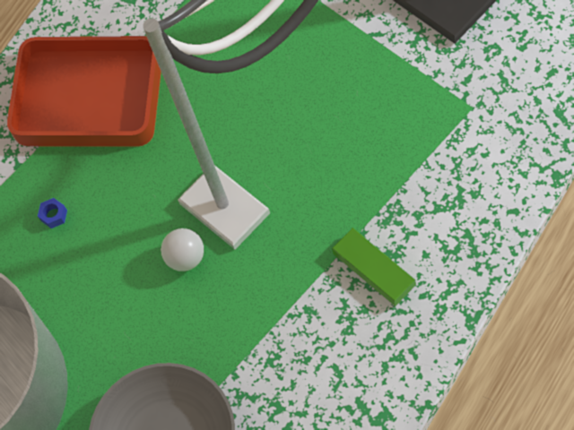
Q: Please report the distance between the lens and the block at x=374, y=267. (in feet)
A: 4.7 feet
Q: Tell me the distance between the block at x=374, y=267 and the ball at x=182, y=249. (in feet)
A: 0.6 feet
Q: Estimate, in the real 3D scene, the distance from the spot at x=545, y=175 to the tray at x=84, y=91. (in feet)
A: 1.6 feet
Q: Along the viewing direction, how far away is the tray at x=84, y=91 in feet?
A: 5.1 feet
